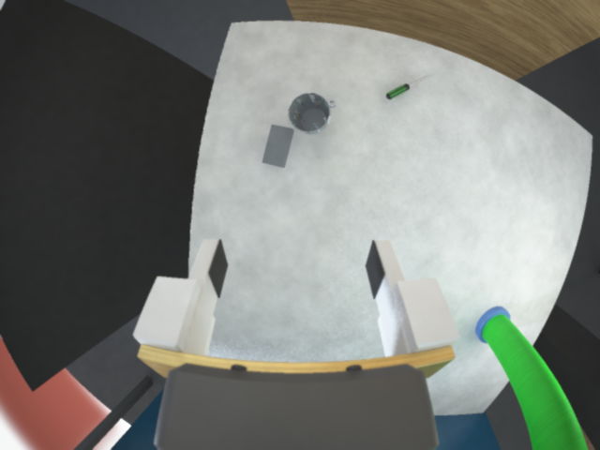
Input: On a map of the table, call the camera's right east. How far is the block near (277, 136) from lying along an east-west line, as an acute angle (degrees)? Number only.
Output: 76
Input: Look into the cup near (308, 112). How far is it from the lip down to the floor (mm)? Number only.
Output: 54
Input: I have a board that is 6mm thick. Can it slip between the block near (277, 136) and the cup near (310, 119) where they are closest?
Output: Yes.
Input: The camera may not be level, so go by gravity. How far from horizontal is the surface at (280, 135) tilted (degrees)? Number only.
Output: 0
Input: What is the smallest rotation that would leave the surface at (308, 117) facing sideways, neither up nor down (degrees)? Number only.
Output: 89
